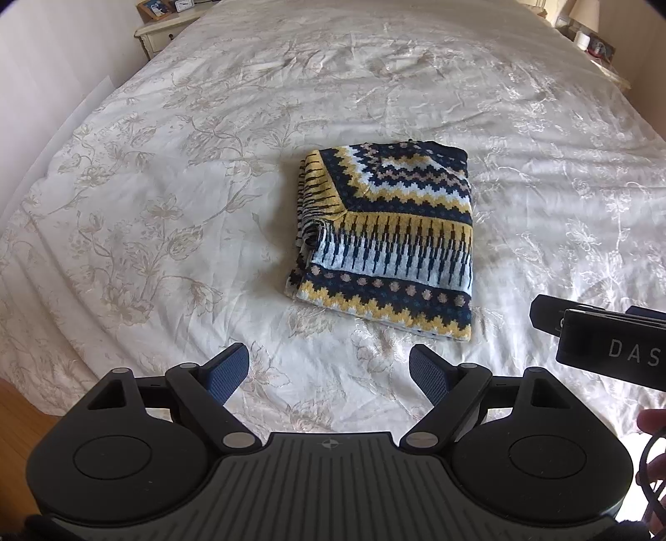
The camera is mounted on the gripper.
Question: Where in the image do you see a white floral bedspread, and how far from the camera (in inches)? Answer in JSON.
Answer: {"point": [166, 175], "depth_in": 16.8}

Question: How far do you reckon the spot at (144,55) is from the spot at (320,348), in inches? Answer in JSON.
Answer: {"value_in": 80.2}

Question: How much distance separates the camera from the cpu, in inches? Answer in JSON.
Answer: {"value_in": null}

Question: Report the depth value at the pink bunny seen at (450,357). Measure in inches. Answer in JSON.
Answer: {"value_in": null}

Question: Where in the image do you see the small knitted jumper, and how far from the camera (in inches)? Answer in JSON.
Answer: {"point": [389, 241], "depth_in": 13.5}

